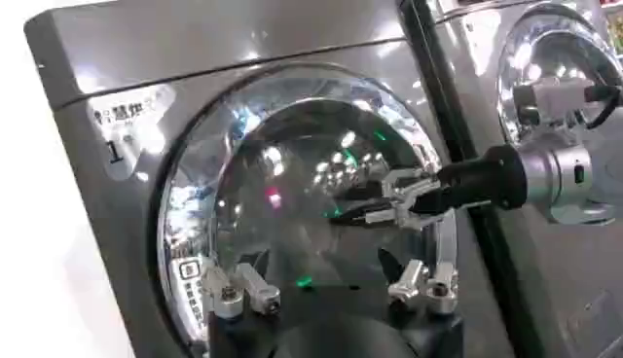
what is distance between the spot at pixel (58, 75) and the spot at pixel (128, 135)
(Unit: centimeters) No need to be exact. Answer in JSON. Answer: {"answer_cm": 13}
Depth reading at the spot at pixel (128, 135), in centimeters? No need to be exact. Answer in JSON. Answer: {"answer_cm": 47}
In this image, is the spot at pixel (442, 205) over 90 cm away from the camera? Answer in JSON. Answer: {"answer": false}
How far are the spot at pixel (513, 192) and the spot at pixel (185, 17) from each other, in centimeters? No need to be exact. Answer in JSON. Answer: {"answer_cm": 54}
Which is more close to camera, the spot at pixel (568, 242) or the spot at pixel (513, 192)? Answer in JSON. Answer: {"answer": "spot at pixel (513, 192)"}
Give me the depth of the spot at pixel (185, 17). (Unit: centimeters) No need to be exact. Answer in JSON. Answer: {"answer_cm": 53}
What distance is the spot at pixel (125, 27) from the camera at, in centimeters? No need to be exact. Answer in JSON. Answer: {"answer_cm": 49}
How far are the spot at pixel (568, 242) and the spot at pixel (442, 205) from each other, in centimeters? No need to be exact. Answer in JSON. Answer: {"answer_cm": 63}
